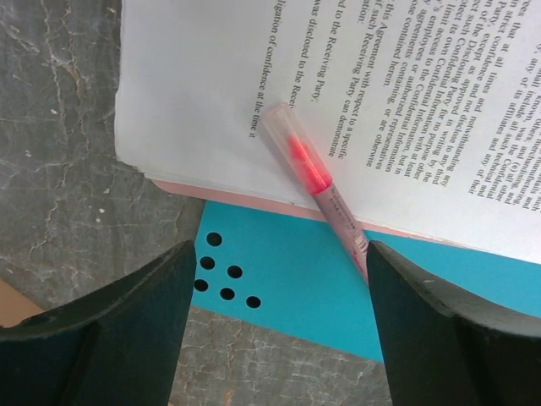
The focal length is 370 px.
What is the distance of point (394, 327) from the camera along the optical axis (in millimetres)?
113

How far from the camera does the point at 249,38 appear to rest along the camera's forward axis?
141mm

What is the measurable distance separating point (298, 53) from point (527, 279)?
0.155 meters

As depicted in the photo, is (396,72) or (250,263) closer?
(396,72)

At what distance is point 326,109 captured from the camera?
0.150 metres

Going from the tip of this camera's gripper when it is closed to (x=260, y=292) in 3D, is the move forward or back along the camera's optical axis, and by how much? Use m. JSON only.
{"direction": "forward", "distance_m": 0.047}

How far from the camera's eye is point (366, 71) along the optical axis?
143 mm

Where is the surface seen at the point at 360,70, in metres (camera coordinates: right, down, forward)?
(0.035, -0.052, 0.143)

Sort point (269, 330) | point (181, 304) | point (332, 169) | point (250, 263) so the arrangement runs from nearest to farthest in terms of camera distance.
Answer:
point (181, 304) < point (332, 169) < point (250, 263) < point (269, 330)

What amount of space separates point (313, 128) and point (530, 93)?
3.43 inches

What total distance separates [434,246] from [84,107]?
0.180m

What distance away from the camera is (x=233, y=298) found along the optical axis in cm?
20.0

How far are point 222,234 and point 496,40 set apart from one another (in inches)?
5.63

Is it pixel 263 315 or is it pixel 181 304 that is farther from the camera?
pixel 263 315

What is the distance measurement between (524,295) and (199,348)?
0.654 ft

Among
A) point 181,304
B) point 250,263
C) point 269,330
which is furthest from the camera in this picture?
point 269,330

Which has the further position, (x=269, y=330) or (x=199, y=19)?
(x=269, y=330)

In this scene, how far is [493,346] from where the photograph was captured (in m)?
0.060

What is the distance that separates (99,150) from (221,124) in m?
0.073

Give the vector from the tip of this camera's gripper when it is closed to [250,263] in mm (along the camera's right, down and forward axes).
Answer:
(-14, 12, 40)

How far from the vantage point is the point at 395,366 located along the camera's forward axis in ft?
0.369

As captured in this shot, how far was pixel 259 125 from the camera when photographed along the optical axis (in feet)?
0.507

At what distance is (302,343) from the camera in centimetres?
23.9

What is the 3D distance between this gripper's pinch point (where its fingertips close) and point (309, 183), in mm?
31

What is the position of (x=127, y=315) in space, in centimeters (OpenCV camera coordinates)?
(-3.4, 2.6, 8.7)

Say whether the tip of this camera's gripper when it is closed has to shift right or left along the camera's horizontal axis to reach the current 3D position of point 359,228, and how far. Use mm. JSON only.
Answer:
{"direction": "right", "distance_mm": 37}

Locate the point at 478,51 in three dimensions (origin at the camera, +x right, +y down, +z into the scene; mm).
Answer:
(79, -58, 136)
